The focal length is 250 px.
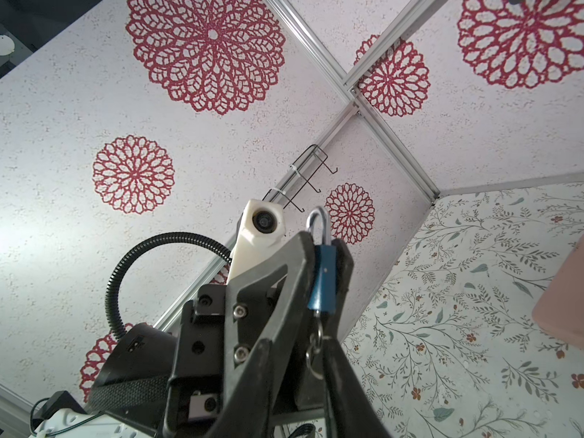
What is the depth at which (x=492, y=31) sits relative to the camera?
1.328ft

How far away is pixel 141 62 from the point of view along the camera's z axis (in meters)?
0.581

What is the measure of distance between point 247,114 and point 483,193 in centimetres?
63.1

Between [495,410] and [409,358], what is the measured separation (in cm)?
14.9

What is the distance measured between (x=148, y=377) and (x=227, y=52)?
0.691 metres

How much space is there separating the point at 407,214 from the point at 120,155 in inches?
31.72

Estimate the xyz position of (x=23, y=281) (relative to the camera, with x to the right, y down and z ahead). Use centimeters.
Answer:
(-55.9, 12.1, 52.9)

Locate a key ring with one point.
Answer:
(312, 350)

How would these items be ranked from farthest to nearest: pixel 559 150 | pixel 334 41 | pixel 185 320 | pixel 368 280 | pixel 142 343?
1. pixel 368 280
2. pixel 334 41
3. pixel 559 150
4. pixel 142 343
5. pixel 185 320

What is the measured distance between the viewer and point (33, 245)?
532 millimetres

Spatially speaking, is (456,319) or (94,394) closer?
(94,394)

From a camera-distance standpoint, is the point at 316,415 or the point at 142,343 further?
the point at 142,343

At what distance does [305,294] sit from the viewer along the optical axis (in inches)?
4.08

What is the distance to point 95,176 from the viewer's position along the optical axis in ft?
1.837

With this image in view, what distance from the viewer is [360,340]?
23.20 inches

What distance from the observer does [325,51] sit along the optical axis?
0.678m

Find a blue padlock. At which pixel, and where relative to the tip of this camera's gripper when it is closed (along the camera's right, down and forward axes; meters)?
[323, 279], offset (0.012, -0.024, 0.010)

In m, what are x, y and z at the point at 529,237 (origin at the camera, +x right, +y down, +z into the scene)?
(0.433, 0.032, 0.434)

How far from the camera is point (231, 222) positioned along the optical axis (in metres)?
0.639
